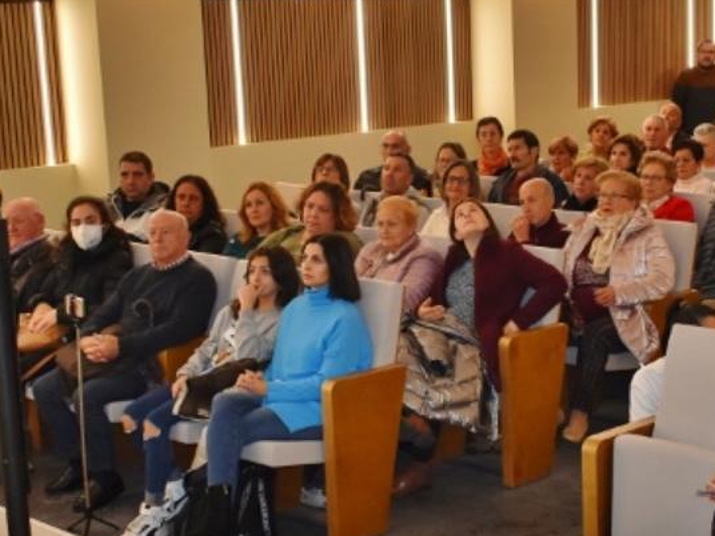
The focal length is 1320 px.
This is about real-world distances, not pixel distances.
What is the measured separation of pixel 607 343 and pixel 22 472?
360 centimetres

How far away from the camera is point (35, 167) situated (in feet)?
29.9

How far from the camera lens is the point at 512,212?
691 centimetres

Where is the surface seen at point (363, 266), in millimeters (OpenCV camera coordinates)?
(25, -10, 5948)

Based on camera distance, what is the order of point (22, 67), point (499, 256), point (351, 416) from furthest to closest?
point (22, 67) > point (499, 256) > point (351, 416)

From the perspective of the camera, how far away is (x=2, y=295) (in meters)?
2.70

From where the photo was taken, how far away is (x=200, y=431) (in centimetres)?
498

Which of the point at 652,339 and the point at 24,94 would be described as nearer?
the point at 652,339

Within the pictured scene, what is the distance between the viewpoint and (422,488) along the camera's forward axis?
17.7 ft

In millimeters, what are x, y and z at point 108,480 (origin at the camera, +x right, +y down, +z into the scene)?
(-1002, 855, 5311)

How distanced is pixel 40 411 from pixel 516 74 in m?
6.88

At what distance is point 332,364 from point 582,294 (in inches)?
68.6

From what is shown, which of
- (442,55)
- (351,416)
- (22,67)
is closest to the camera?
(351,416)

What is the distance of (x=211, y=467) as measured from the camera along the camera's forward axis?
4656mm

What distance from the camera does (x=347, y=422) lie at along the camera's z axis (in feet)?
15.4

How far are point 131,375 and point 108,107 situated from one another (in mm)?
3990

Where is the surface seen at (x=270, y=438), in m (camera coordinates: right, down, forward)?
(-0.31, 0.60, 4.70)

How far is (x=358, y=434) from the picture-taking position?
4723 mm

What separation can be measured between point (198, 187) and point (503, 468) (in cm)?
231

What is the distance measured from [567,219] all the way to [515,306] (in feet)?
5.05

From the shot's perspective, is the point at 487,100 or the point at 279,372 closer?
the point at 279,372

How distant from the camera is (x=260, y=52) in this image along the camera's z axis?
10254 mm

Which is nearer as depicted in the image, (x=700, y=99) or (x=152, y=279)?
(x=152, y=279)
